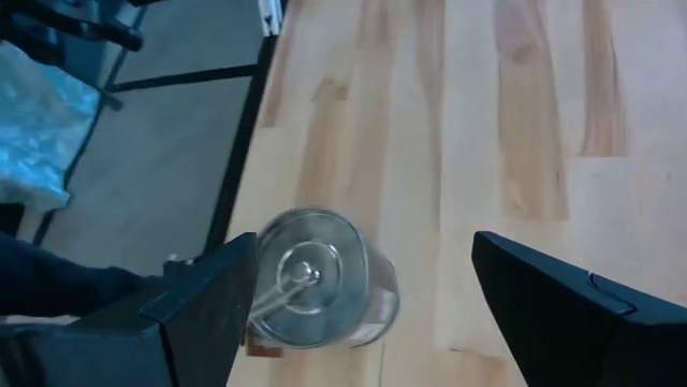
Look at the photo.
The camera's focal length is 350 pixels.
The gap between the jaw tips and the lid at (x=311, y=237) is about 8.7 cm.
